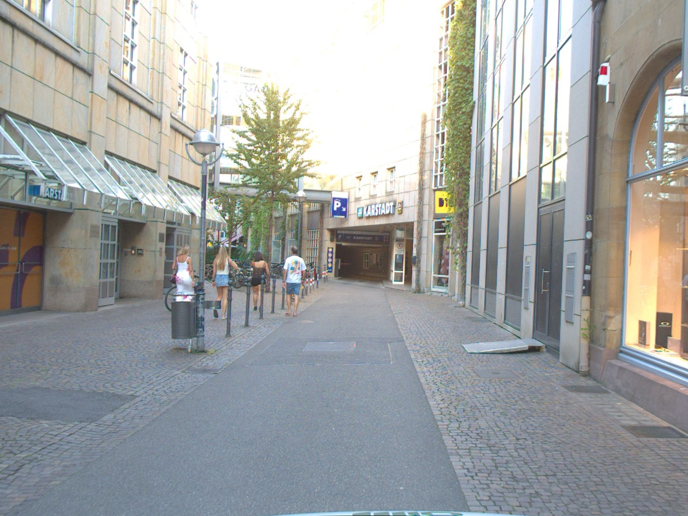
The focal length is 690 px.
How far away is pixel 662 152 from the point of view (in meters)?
8.86

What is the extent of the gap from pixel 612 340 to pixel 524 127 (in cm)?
676

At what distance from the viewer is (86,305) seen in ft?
55.4

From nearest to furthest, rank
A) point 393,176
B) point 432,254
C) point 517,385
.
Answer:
point 517,385, point 432,254, point 393,176

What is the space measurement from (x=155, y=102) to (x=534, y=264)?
13.7 metres

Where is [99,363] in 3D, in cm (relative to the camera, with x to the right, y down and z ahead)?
(-342, 141, 986)

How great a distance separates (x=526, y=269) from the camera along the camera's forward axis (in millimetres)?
13296

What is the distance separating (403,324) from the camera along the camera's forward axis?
1626 centimetres

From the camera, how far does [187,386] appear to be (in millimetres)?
8734

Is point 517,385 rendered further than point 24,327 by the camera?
No

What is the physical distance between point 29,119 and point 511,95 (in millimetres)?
10329

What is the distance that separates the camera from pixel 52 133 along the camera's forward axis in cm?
1515

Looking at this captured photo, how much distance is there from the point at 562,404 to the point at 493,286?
10577 mm

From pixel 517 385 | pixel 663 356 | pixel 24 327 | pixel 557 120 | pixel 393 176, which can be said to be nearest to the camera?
pixel 663 356

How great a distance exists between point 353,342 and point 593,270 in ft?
16.1

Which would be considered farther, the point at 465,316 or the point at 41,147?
the point at 465,316

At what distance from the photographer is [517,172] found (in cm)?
1508

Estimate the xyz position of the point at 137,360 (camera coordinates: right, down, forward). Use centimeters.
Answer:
(-303, 144, 1035)

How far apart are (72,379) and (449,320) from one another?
10222 millimetres

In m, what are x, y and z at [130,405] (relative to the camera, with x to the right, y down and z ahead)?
(-2.27, 1.49, 7.51)

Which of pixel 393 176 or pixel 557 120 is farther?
pixel 393 176

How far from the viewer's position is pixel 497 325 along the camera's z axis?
1575 centimetres

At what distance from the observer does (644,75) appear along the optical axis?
8.01 m
